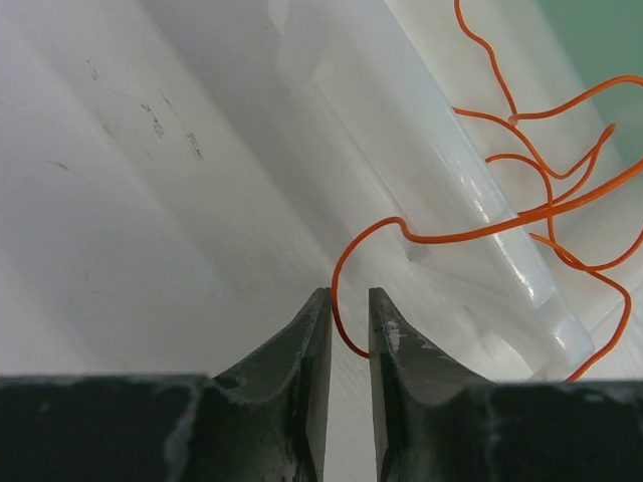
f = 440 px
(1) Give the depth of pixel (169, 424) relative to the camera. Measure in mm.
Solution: The depth is 32 mm.
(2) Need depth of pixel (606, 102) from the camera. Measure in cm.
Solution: Around 17.9 cm.
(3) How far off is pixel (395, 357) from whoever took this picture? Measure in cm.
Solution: It's about 8.5 cm away.
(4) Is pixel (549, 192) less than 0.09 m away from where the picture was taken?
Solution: no
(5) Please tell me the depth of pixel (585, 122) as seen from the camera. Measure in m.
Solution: Its depth is about 0.182 m.
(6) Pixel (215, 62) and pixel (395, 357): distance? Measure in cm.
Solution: 12.6 cm or so.
